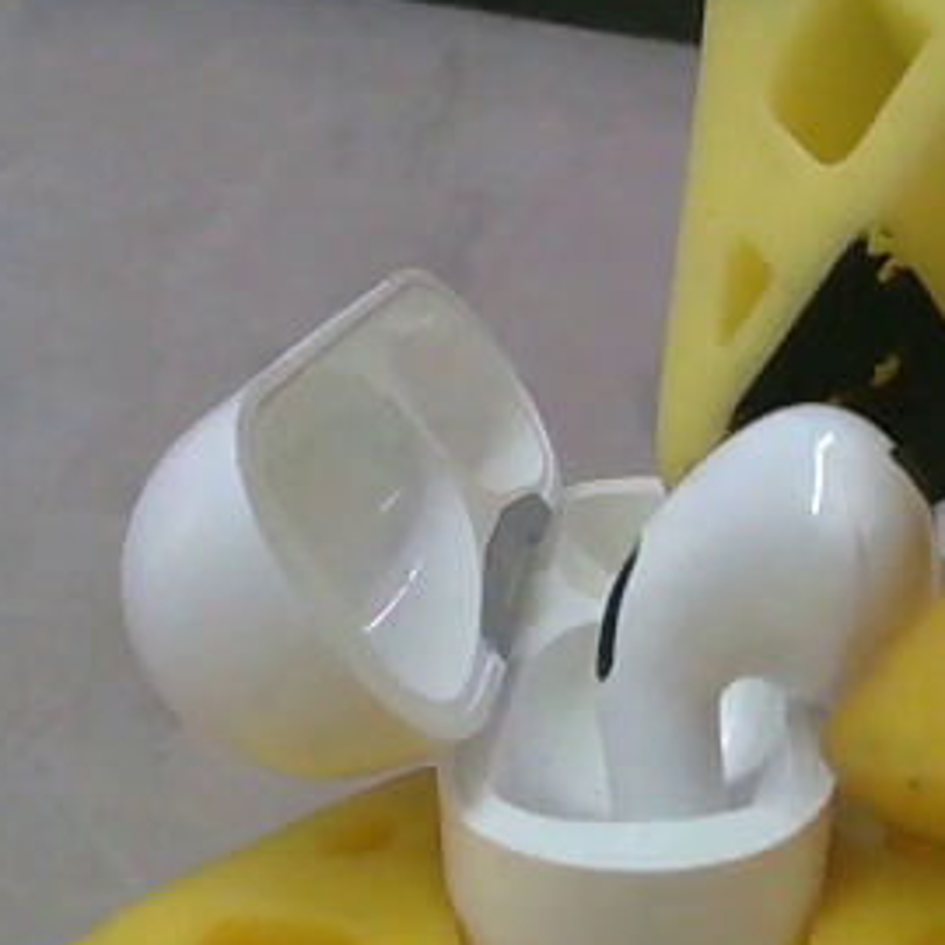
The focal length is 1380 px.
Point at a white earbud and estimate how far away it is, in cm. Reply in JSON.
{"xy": [785, 558], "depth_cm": 6.7}
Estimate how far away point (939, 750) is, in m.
0.06
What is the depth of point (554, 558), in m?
0.09
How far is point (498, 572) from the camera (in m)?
0.08
